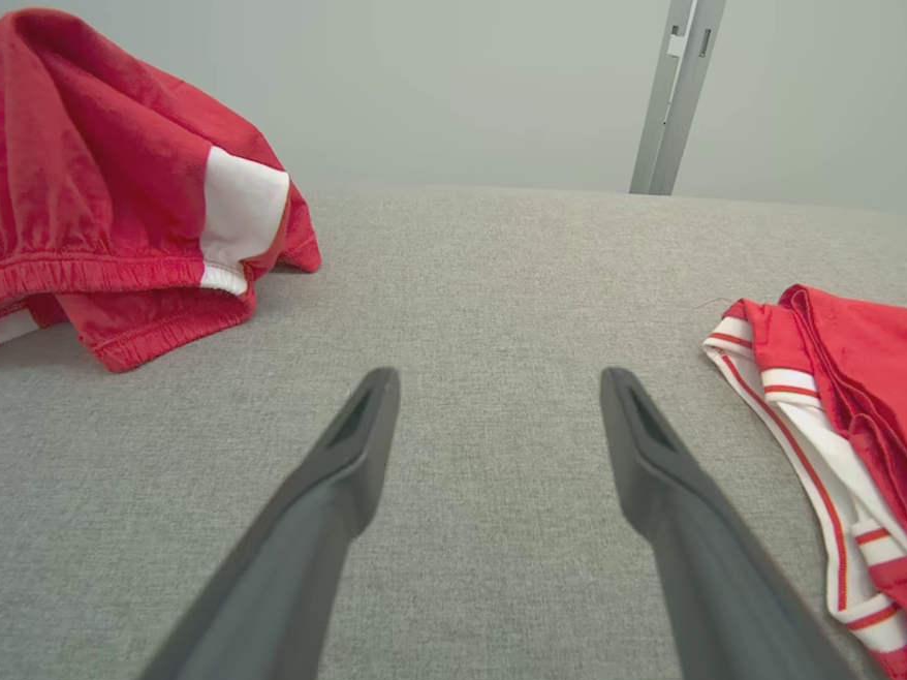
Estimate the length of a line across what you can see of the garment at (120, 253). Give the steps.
Real size ~ 14.3 cm
Edges: (104, 364), (150, 65)
Apparent size = sqrt((150 - 104)**2 + (364 - 65)**2) = 303 px
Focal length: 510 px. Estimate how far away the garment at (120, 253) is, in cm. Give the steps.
Depth = focal length * real size / apparent size = 510 * 14.3 / 303 = 24.1 cm
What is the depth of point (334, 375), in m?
0.253
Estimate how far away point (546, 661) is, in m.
0.172
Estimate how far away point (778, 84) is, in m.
0.730
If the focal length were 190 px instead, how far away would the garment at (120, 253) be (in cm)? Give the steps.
Depth = focal length * real size / apparent size = 190 * 14.3 / 303 = 9.0 cm
